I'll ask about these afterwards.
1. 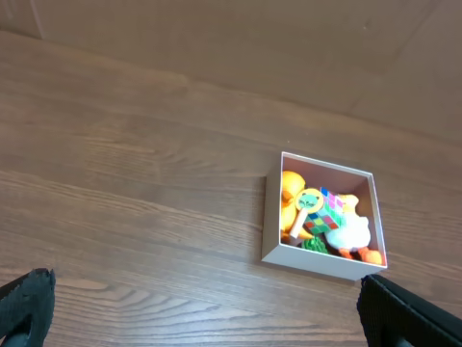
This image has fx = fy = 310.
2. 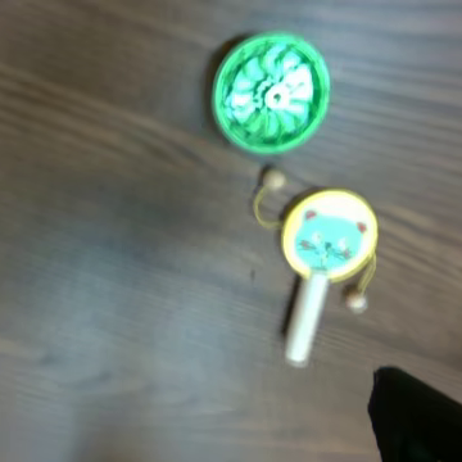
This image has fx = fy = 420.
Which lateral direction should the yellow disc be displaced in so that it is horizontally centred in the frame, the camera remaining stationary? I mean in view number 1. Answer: Left
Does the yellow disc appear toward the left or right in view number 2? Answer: Right
